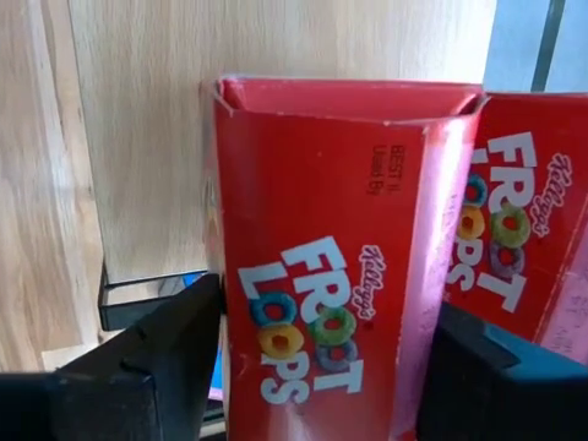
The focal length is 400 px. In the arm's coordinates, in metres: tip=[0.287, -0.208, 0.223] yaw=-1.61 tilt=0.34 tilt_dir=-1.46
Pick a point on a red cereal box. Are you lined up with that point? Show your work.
Red cereal box: at (341, 245)
Spot straight below the gripper: (301, 287)
Gap right in the image ≈ -0.010 m (as if seen from straight overhead; perspective puts the point's pixel right of the landing spot)
Gap up in the image ≈ 0.028 m
Image right, in the arm's axes = (cos(yaw), sin(yaw)) = (cos(-1.61), sin(-1.61)) = (-0.039, -0.999)
Image up, in the arm's axes = (-sin(yaw), cos(yaw)) = (0.999, -0.039)
Move = gap right × image right + gap up × image up = -0.010 × (-0.039, -0.999) + 0.028 × (0.999, -0.039) = (0.028, 0.009) m
Target = tip + move = (0.287, -0.208) + (0.028, 0.009) = (0.315, -0.199) m
Length of the move = √(0.028² + 0.009²) = 0.029 m
Lined up (within 0.02 m)? 0.029 ≥ 0.02, so no
